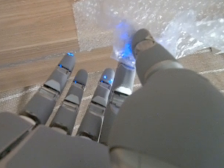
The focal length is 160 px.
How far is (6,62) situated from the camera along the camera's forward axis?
0.452 meters

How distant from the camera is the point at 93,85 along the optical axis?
0.782 meters

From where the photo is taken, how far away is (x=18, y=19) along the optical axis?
1.028 feet

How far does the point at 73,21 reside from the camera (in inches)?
14.61

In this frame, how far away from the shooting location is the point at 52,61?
532 mm

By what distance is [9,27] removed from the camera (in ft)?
1.064

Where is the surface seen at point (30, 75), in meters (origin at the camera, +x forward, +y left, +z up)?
(0.591, 0.306, 0.029)

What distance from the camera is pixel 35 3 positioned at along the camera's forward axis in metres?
0.290

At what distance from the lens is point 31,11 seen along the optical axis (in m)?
0.304

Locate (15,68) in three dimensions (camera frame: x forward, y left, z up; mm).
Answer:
(503, 309, 44)
